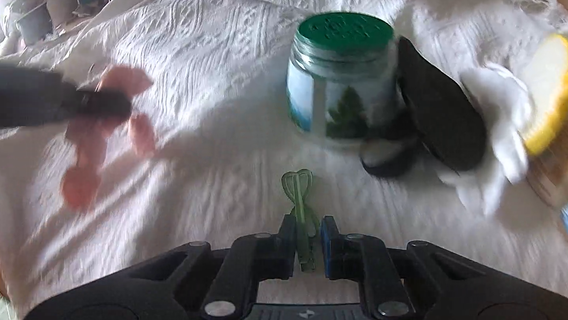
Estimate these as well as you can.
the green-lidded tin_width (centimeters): 7.1
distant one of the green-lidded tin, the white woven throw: white woven throw
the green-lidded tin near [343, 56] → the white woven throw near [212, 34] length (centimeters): 17.7
